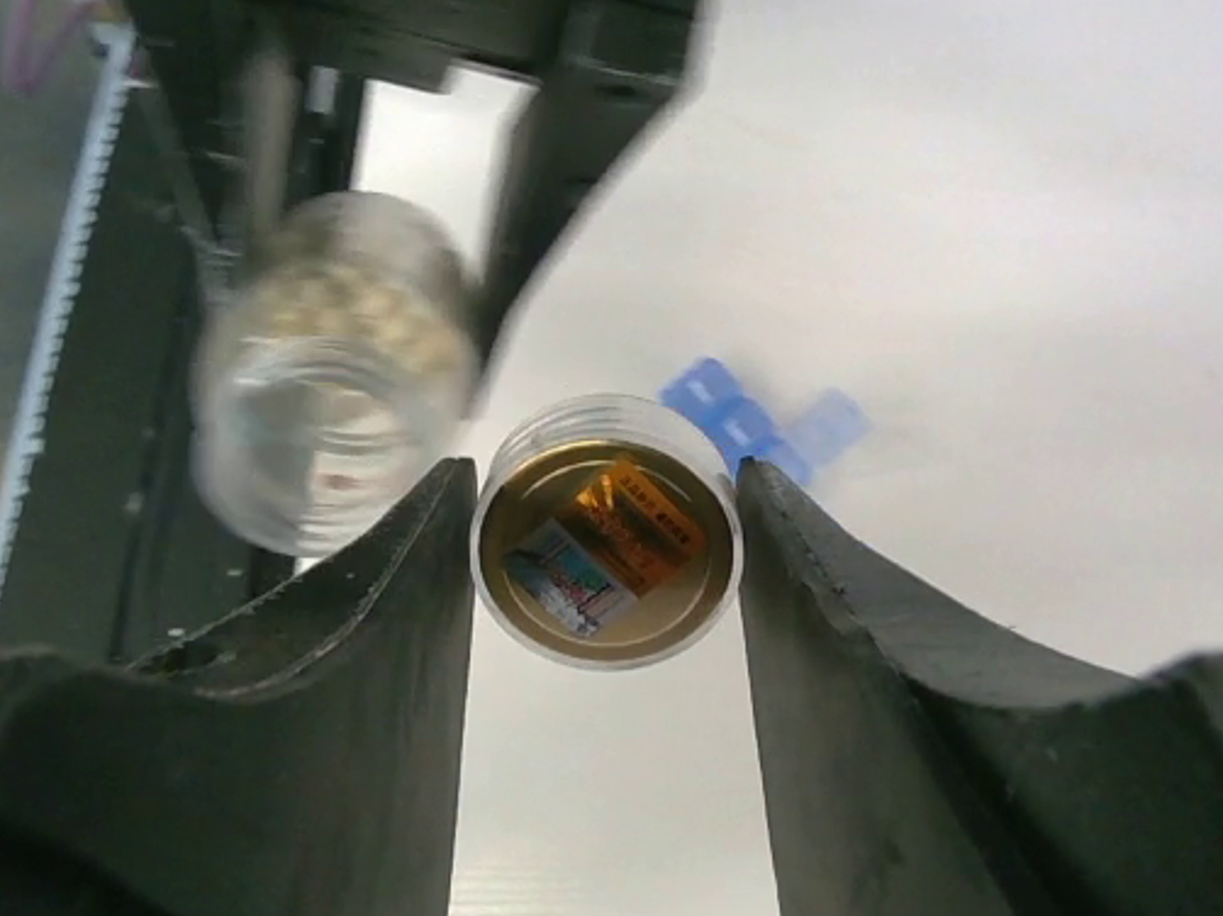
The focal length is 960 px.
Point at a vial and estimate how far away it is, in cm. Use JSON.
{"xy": [602, 532], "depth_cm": 11.0}
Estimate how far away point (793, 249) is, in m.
0.58
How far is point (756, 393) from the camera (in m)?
0.54
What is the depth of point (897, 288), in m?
0.58
